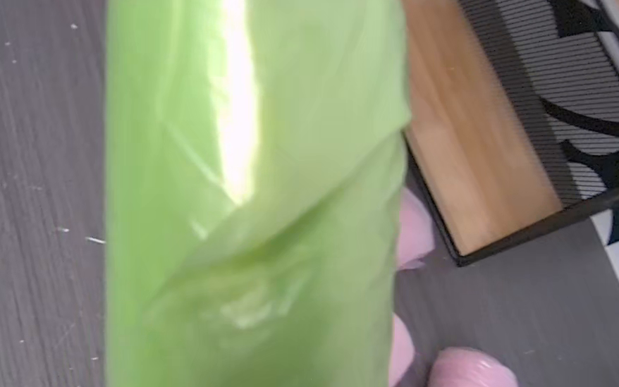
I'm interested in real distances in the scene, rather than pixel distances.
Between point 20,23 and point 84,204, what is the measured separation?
110 millimetres

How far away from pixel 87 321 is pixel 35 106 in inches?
4.63

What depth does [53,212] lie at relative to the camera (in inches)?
9.34

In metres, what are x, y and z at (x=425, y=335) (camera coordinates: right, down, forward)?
(0.081, 0.097, 0.345)

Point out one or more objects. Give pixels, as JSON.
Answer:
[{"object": "lime-green roll", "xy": [244, 268]}]

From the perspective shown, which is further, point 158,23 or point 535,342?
point 535,342

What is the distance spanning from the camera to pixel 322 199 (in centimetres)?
5.6

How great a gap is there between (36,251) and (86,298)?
0.110ft

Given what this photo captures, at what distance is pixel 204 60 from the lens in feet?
0.168

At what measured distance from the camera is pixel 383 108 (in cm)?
6.1

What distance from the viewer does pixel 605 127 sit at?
56.0cm

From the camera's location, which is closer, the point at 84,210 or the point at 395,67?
the point at 395,67

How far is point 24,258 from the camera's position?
220 mm

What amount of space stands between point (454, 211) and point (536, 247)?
0.394 ft

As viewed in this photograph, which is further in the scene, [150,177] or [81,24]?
[81,24]

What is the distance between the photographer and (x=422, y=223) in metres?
0.315

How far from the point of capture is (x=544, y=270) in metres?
0.456

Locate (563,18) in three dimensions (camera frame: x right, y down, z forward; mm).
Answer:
(272, -173, 583)
